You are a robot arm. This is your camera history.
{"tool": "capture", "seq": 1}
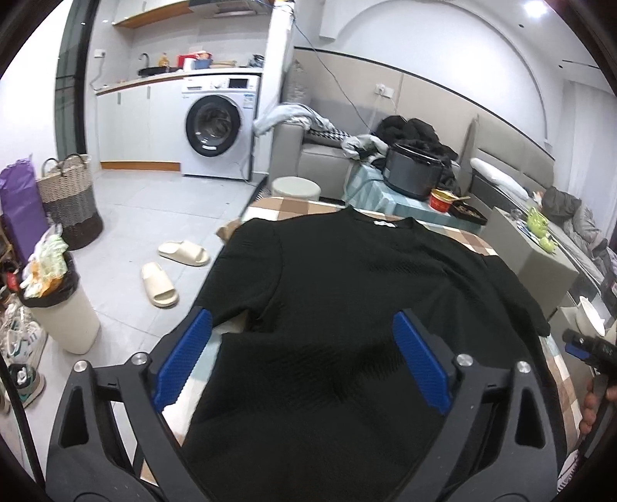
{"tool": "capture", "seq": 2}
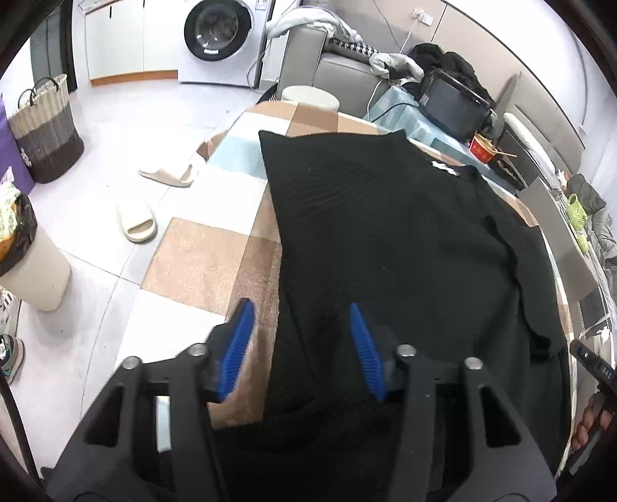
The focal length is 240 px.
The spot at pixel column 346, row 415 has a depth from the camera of 11.7 centimeters.
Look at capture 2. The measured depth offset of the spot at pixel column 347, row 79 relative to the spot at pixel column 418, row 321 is 108.1 centimeters.
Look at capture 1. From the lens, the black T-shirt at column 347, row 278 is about 38.0 centimeters away.
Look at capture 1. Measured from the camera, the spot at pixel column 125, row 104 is 181.7 centimeters away.
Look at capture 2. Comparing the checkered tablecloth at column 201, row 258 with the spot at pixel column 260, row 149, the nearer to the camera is the checkered tablecloth at column 201, row 258.
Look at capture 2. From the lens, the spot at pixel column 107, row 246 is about 66.7 centimeters away.
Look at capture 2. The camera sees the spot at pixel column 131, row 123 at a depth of 110.0 centimeters.
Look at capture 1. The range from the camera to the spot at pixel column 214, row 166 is 208.4 centimeters.
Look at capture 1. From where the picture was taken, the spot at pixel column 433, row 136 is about 199.5 centimeters away.
